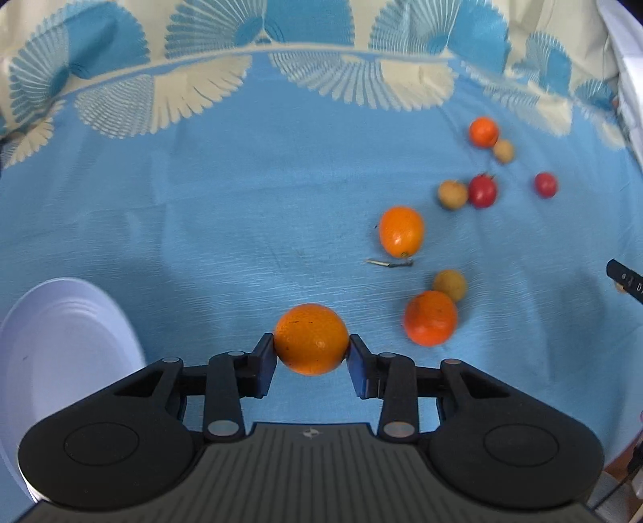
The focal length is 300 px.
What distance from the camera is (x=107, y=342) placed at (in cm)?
17.8

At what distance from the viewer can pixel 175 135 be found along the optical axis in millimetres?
270

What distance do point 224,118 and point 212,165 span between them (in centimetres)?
7.1

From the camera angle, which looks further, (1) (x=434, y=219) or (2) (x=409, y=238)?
(1) (x=434, y=219)

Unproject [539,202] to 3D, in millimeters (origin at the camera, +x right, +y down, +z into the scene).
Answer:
(256, -75, 262)

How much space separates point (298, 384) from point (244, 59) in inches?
15.59

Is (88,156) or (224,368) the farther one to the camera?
(88,156)

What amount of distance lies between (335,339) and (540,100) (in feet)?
1.832

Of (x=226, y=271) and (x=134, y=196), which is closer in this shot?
(x=226, y=271)

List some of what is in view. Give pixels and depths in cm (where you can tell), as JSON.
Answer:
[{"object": "small dark stem", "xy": [388, 264], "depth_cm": 22.2}, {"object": "orange", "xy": [312, 339], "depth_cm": 12.5}, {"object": "pale lilac plate", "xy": [60, 354]}, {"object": "blue cloth", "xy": [241, 193], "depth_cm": 24.4}]

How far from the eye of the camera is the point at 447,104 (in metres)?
0.316

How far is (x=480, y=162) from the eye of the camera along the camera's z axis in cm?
27.8

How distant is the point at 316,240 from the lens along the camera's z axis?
0.229m

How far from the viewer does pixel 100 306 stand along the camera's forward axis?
0.178 metres

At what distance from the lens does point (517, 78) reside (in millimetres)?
365

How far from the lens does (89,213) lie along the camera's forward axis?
23.0 cm

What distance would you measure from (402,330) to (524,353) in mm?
112

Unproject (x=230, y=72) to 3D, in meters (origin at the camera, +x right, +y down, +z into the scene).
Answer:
(-0.109, -0.255, 0.316)
